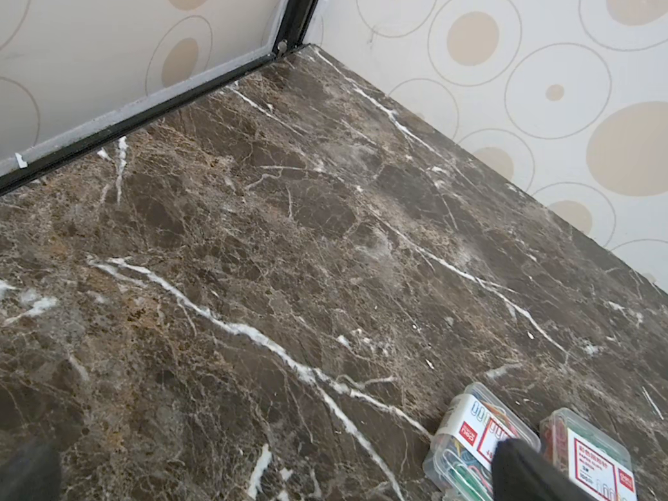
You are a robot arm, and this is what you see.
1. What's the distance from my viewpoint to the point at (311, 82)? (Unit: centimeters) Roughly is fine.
51 cm
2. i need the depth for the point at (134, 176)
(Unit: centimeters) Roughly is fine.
31 cm
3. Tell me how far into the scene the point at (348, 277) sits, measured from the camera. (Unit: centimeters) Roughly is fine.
35 cm
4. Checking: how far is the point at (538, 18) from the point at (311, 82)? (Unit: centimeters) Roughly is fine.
26 cm
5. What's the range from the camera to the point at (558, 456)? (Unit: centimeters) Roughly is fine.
31 cm
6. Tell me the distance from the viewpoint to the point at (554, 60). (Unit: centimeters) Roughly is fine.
52 cm
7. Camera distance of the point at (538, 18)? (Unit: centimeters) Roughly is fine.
51 cm
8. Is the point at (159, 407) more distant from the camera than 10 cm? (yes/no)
yes
